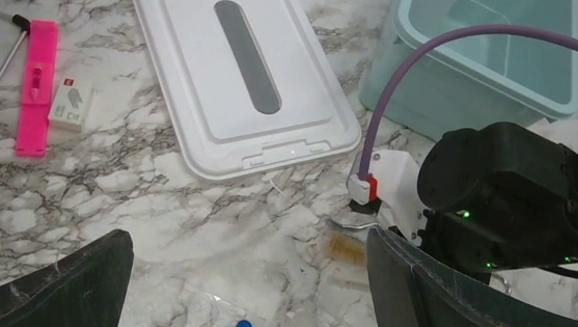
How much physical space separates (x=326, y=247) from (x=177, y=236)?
0.15 metres

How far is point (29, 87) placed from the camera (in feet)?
1.44

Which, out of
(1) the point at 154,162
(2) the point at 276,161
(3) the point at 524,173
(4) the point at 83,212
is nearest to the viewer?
(3) the point at 524,173

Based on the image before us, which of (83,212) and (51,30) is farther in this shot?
(51,30)

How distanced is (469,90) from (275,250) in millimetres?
263

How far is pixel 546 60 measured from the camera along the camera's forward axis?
1.822ft

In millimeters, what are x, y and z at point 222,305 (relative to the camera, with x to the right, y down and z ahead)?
(-62, 133, 411)

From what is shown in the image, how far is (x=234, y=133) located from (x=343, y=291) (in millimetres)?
201

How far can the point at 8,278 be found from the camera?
1.204ft

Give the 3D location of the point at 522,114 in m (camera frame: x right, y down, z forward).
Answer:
(0.246, -0.051, 0.482)

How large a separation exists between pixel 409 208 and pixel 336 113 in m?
0.21

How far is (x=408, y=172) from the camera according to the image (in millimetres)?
365

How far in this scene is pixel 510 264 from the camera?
1.067ft

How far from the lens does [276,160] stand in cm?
48.7

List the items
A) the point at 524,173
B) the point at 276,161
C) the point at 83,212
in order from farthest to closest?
1. the point at 276,161
2. the point at 83,212
3. the point at 524,173

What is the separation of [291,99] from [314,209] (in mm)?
133

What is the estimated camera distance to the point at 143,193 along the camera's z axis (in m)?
0.44

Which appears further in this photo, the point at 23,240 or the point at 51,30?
the point at 51,30

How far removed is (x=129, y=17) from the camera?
53.1 centimetres

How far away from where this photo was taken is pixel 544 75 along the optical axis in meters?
0.54

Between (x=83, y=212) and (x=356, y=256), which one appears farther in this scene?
(x=356, y=256)

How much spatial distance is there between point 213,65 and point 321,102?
133mm

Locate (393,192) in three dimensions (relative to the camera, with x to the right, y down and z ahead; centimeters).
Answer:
(8.2, 2.3, 35.6)
